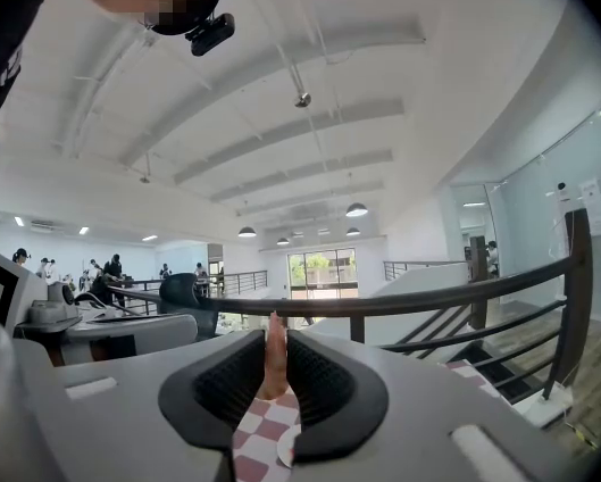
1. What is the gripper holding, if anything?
A pink-orange item, possibly a shrimp
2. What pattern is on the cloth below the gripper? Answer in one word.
Checkered
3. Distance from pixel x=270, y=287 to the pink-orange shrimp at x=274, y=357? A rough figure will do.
Approximately 20ft.
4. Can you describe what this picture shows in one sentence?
A gripper with black textured jaws holds a pinkish-orange item above a red-and-white checkered surface, in a bright white room with railings, hanging lamps and people in the background.
